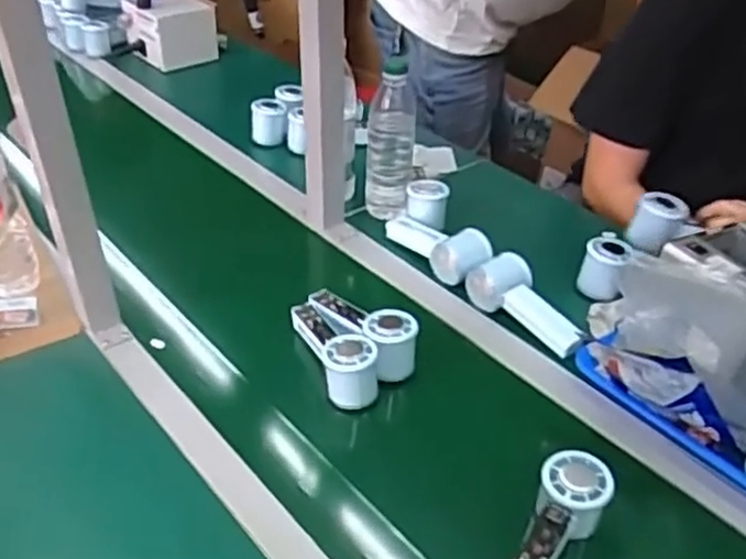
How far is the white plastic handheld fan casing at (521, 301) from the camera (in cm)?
86.6
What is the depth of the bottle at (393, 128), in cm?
98.6
